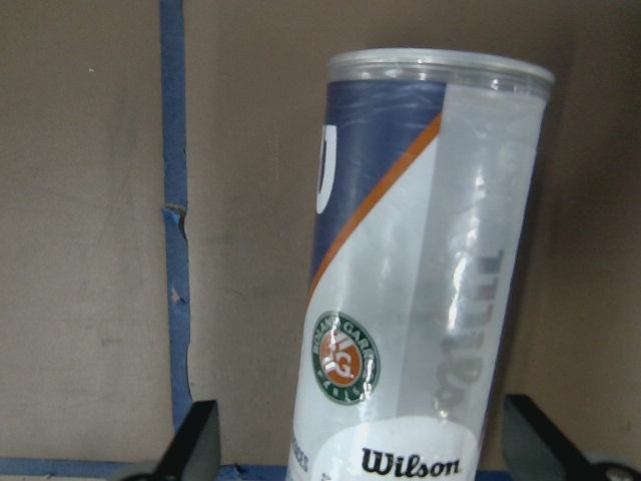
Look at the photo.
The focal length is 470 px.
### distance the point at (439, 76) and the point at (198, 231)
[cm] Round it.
Close to 13cm.

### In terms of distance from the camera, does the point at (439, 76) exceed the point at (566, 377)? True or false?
false

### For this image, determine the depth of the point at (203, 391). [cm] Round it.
About 23cm from the camera.

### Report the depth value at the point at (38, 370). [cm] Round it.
Close to 22cm.

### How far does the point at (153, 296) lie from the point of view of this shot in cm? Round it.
That's 22cm.

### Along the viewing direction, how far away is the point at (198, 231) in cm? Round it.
That's 21cm.

